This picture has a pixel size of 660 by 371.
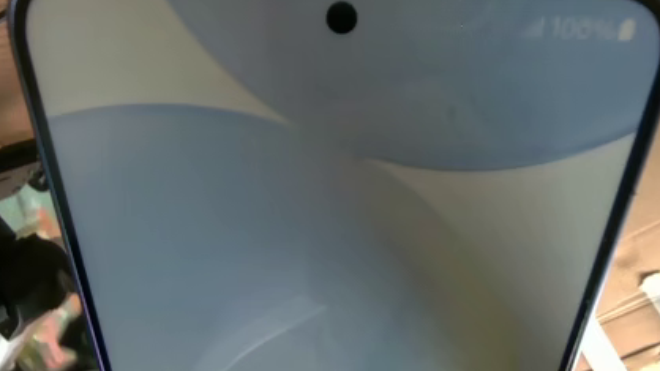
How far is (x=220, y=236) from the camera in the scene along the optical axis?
0.068 metres

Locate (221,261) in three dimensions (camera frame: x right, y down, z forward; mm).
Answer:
(-15, 10, 69)

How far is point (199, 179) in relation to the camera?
65mm

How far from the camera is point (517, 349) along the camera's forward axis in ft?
0.241

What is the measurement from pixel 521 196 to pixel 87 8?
5.5cm

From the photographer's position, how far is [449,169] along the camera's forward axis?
6.2 cm

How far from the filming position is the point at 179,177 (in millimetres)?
65

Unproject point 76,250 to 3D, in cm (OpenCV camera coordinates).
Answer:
(-3.5, 0.9, 7.0)

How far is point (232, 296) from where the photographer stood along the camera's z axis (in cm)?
7.1

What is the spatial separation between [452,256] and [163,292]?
4.0 cm

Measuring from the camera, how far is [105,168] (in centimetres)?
6.5

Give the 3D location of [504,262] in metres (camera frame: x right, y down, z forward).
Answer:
(0.023, 0.010, 0.067)

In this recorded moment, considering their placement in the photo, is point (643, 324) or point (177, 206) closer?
point (177, 206)

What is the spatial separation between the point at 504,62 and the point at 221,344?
5.5 cm

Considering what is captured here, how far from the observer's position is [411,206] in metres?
0.065

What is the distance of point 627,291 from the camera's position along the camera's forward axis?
0.847 metres

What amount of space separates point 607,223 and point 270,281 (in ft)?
0.147

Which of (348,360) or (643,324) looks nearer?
(348,360)

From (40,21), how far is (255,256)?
37mm

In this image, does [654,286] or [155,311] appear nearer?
[155,311]
